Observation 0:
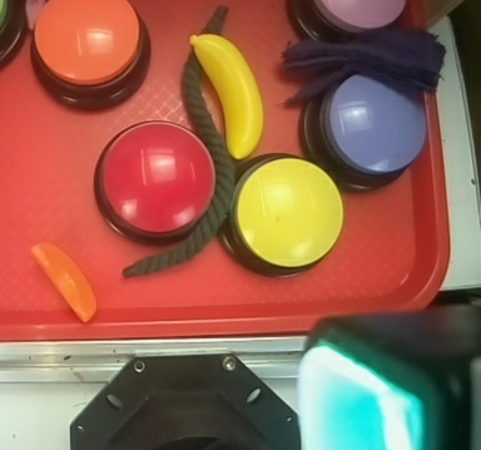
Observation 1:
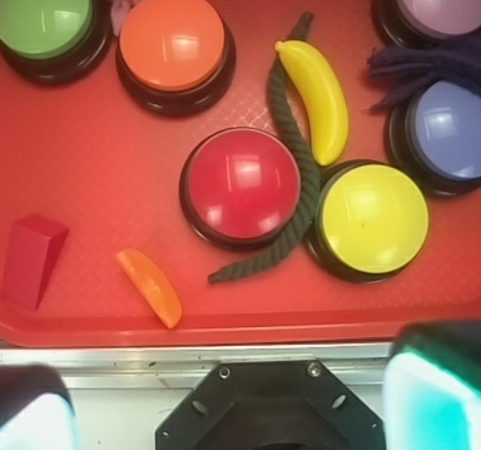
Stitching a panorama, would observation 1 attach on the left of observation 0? yes
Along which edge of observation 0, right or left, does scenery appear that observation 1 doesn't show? right
